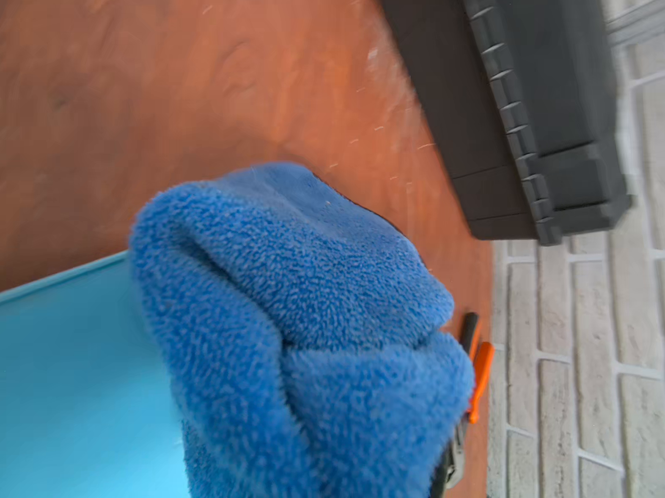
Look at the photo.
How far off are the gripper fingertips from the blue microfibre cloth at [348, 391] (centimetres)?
~4.5 centimetres

